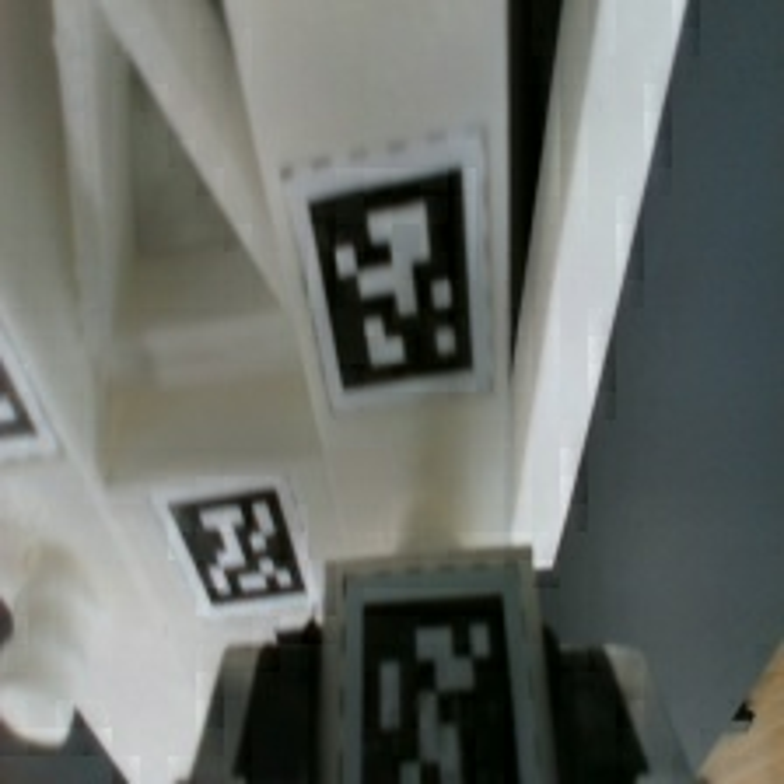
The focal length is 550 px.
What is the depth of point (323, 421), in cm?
8.9
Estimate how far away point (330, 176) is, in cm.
7.0
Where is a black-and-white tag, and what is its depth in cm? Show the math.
Location: (393, 250)
Endpoints: (309, 289), (485, 260)
Size in the image = √((485 − 309)² + (289 − 260)²) = 178 px
True size ≈ 2.4 cm
Depth = focal length × true size / size in the image = 550 × 2.4 / 178 = 7.4 cm
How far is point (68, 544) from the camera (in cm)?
10.3
